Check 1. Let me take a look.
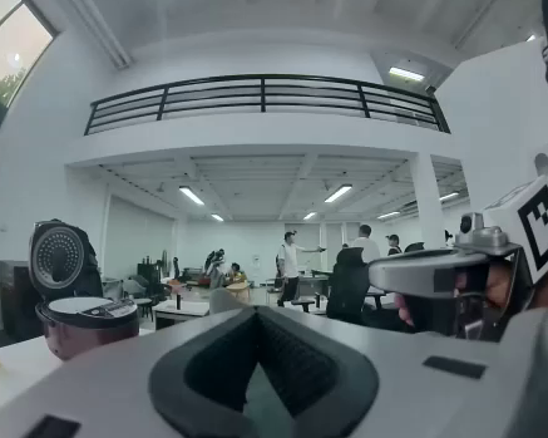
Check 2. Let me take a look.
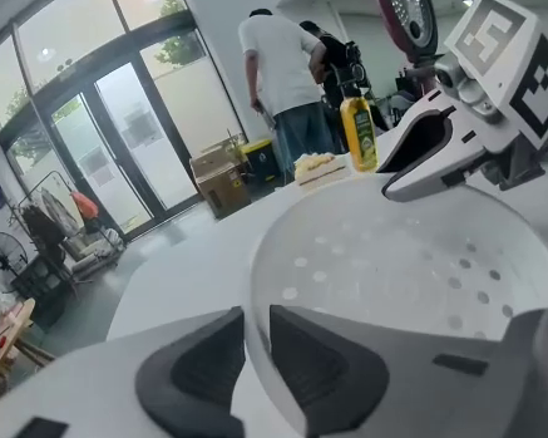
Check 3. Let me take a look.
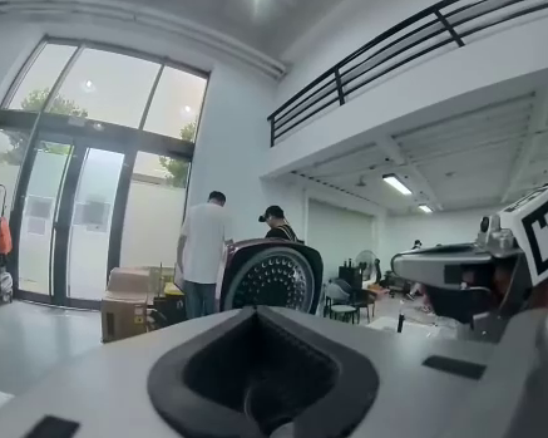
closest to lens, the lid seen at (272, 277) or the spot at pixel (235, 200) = the lid seen at (272, 277)
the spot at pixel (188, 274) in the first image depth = 20.4 feet
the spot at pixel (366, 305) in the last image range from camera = 11.4 feet
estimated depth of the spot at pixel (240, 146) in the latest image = 10.2 feet
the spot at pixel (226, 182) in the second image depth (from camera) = 6.6 feet
